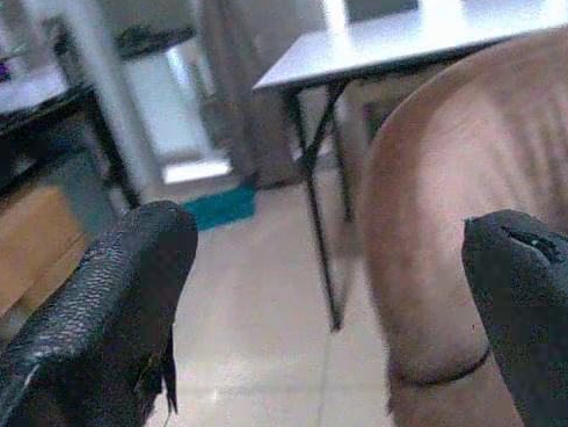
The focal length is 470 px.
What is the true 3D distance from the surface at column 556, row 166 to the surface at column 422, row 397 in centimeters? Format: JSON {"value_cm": 38.4}
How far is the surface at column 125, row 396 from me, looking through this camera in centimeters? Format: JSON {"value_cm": 7.1}
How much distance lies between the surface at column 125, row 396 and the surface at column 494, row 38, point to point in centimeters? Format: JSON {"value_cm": 93.0}
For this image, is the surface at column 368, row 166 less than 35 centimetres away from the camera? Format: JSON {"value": false}
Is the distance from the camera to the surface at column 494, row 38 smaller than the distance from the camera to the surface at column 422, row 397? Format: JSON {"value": false}
